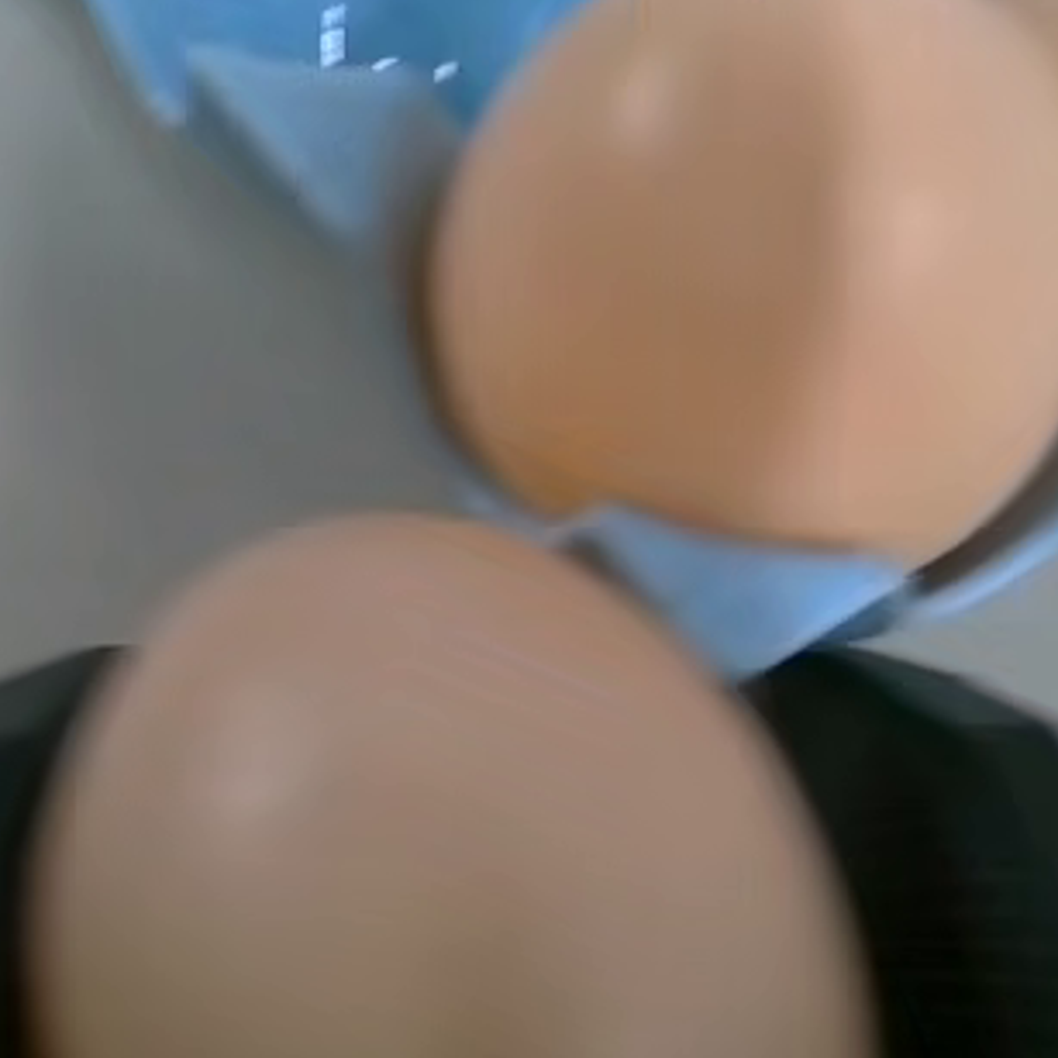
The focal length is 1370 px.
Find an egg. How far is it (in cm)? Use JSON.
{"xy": [449, 987], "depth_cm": 5.9}
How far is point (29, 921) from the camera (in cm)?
6.6
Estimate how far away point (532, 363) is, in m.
0.081
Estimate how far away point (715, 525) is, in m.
0.077
